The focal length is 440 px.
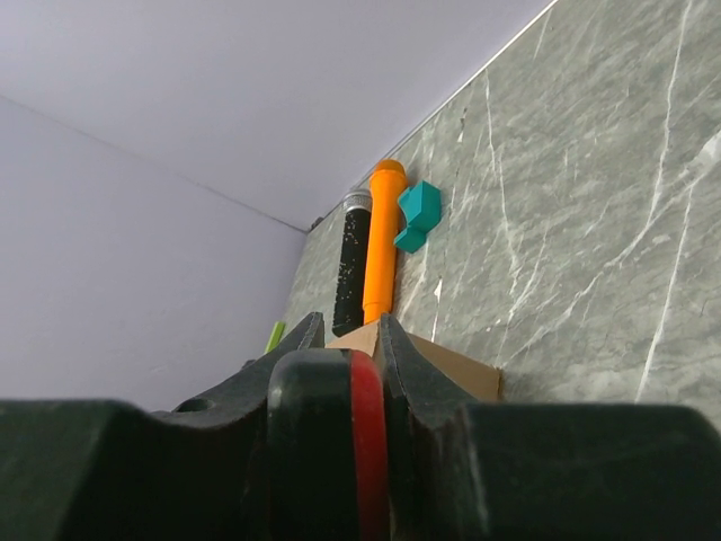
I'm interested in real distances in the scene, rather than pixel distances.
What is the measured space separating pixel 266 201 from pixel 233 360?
1.082ft

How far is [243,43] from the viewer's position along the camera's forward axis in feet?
1.972

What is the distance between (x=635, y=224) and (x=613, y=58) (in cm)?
15.8

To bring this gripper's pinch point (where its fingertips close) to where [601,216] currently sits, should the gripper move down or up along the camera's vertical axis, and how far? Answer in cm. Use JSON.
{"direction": "up", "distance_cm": 5.1}

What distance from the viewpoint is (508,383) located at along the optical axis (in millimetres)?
296

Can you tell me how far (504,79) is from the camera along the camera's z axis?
1.551 ft

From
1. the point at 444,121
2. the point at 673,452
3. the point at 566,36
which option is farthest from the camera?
the point at 444,121

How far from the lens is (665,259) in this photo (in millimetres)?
235

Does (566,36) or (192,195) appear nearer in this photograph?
(566,36)

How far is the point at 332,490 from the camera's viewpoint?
7.0 cm

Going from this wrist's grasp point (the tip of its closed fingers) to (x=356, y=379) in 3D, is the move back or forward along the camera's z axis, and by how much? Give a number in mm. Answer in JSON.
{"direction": "back", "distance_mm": 70}

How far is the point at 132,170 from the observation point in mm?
850

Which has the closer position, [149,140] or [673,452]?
[673,452]

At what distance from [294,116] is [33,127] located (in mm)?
490

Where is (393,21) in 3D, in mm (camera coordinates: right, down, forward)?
(30, -300, 537)

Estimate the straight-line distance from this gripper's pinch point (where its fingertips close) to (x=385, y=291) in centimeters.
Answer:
33.0

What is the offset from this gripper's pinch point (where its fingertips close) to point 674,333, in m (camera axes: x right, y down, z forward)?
(0.156, 0.014, 0.067)

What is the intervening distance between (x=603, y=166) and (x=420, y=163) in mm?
301

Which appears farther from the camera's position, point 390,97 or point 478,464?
point 390,97

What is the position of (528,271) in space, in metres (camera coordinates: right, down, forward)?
(0.117, 0.002, 0.322)

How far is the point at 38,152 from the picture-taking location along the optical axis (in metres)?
0.776

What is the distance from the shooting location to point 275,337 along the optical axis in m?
0.816

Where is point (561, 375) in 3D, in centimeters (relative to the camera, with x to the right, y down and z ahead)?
(11.5, 6.4, 26.2)

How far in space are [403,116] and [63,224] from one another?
1.996 feet

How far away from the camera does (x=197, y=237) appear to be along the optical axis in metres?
0.874

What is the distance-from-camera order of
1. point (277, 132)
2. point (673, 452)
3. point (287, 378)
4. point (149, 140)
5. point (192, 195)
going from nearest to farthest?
point (673, 452)
point (287, 378)
point (277, 132)
point (149, 140)
point (192, 195)

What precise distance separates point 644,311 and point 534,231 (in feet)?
0.378
